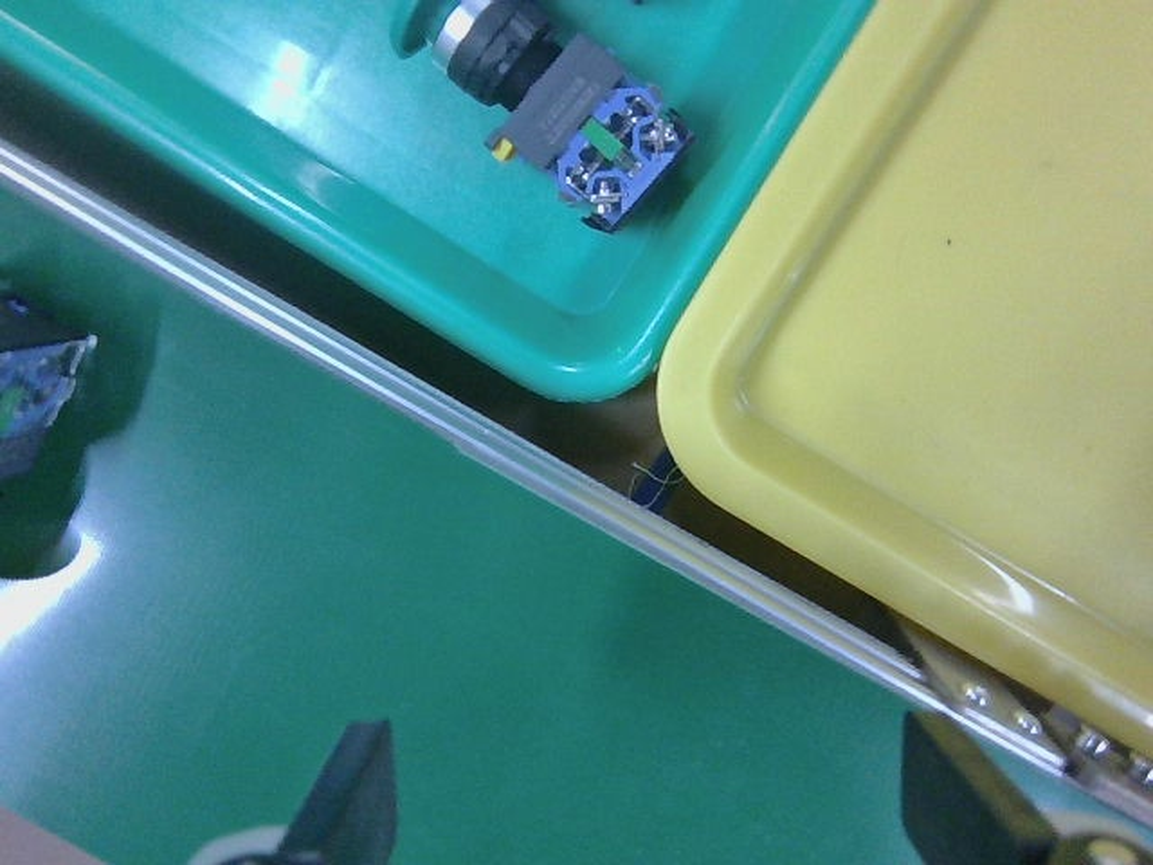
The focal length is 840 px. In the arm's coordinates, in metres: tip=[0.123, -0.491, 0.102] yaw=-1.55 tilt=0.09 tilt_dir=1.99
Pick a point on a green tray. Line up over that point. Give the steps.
Green tray: pixel (285, 107)
Spot straight below the gripper: (643, 660)
Error right in the image ≈ -0.102 m
Error up in the image ≈ 0.141 m
Image right, in the arm's axes = (cos(yaw), sin(yaw)) = (cos(-1.55), sin(-1.55)) = (0.021, -1.000)
Image up, in the arm's axes = (-sin(yaw), cos(yaw)) = (1.000, 0.021)
Move = error right × image right + error up × image up = -0.102 × (0.021, -1.000) + 0.141 × (1.000, 0.021) = (0.139, 0.105) m
New position = tip + move = (0.123, -0.491) + (0.139, 0.105) = (0.262, -0.386) m
Distance to move = √(0.139² + 0.105²) = 0.174 m
Already lined up (within 0.02 m)? 0.174 ≥ 0.02, so no
